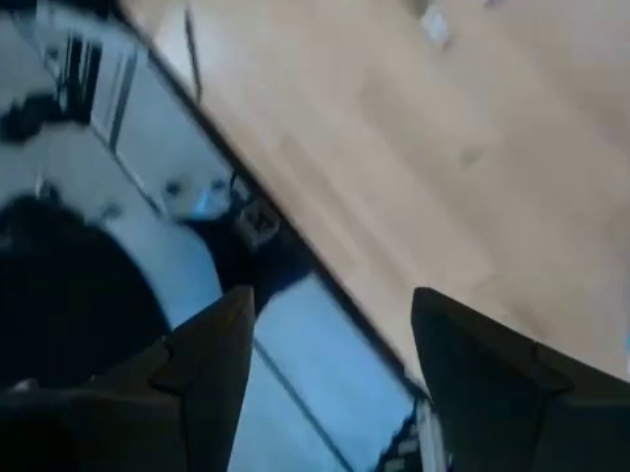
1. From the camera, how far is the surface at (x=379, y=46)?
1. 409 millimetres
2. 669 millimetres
1
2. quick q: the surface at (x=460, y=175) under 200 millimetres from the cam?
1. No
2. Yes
1
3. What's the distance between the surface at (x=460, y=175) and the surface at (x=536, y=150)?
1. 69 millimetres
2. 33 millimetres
1
